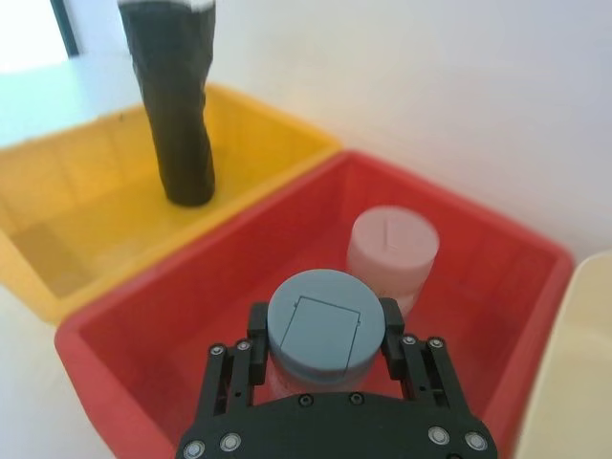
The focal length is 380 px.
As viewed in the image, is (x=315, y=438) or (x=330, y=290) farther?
(x=330, y=290)

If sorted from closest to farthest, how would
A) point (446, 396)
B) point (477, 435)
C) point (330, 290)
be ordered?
point (477, 435), point (446, 396), point (330, 290)

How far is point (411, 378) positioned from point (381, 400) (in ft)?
0.096

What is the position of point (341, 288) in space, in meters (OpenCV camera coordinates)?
(0.016, 0.025, 0.160)

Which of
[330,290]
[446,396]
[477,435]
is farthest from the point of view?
[330,290]

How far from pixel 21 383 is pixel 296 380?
19.9 cm

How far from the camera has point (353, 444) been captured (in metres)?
0.100

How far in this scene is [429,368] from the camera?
0.465 feet

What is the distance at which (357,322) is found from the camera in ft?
0.495

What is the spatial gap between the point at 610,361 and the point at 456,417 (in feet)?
0.726

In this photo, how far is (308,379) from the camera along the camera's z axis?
5.71 inches

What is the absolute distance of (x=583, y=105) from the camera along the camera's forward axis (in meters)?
0.264

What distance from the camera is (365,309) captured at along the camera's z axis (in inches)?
6.07

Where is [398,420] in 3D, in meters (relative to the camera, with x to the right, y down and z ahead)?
(0.027, 0.054, 0.106)

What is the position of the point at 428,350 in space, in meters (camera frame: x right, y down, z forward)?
(0.048, 0.047, 0.145)

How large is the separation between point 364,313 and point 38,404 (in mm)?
214

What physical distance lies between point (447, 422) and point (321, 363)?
0.163ft

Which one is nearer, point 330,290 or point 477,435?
point 477,435

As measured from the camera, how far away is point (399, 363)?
144mm

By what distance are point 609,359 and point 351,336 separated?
8.68 inches

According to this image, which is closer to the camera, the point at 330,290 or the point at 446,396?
the point at 446,396

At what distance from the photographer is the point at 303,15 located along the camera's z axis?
14.67 inches

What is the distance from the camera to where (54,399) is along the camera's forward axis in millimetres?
230
